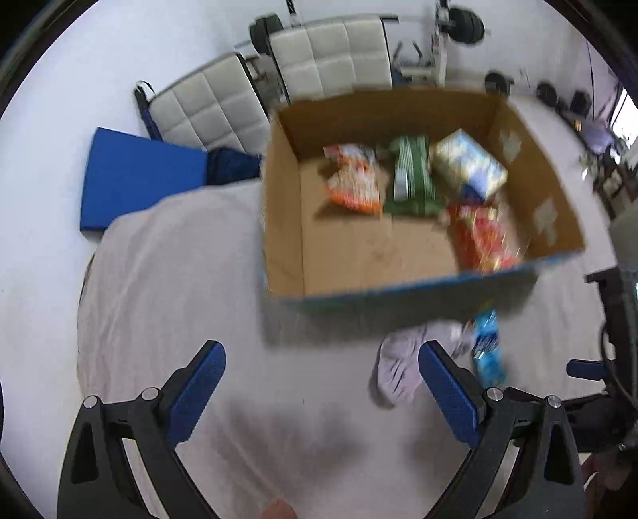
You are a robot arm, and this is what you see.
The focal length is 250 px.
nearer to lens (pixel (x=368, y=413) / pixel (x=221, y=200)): Pixel (x=368, y=413).
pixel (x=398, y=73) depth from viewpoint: 125.1 cm.
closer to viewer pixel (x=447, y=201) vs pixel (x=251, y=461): Pixel (x=251, y=461).
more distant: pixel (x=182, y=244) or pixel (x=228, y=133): Pixel (x=228, y=133).
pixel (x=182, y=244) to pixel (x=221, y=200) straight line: 9.4 cm.
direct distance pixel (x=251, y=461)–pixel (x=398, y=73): 200.9 cm.
